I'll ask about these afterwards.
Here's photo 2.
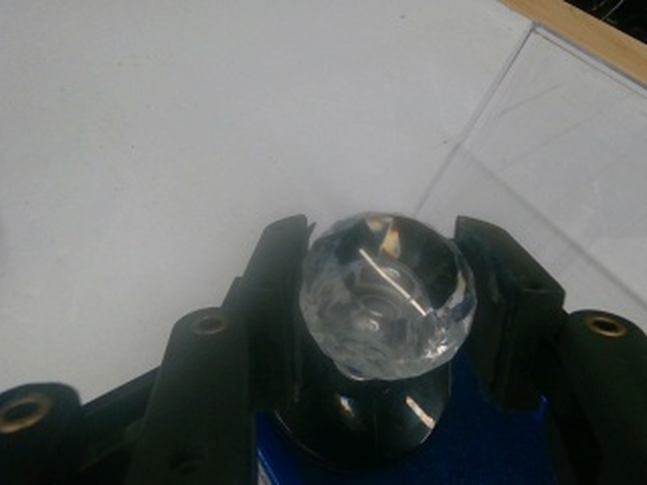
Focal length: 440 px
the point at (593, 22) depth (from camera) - 35.4 centimeters.
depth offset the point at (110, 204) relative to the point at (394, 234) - 10.3 centimeters.
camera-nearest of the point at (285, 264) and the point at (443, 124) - The point at (285, 264).
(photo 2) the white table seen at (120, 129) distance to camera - 21.8 centimeters.
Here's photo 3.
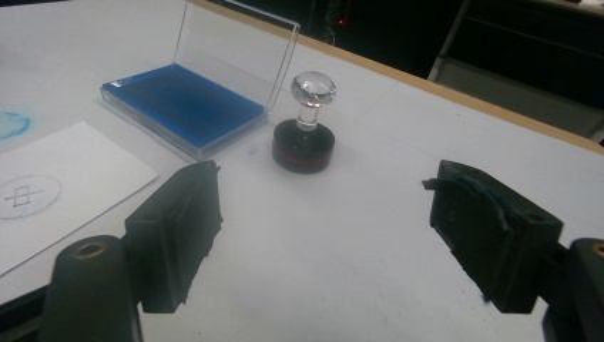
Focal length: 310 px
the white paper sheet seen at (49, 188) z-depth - 20.9 centimeters.
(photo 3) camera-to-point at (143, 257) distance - 6.5 centimeters.
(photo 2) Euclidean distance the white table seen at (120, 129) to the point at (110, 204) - 4.8 centimeters.
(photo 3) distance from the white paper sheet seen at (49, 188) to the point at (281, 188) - 16.0 centimeters.
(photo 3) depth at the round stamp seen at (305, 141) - 25.3 centimeters.
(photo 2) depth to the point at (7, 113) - 22.0 centimeters.
